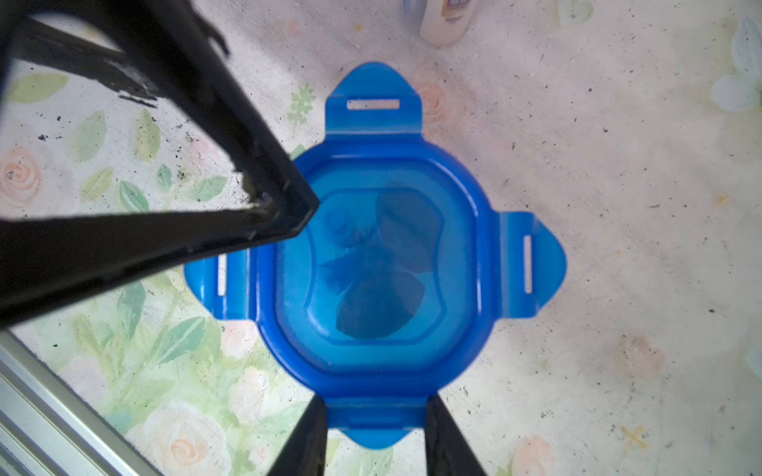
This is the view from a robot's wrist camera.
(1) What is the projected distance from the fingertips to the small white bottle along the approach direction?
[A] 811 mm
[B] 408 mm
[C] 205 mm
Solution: [C]
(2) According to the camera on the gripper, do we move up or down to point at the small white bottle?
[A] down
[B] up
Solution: [B]
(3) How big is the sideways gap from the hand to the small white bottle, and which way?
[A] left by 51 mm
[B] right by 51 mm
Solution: [B]
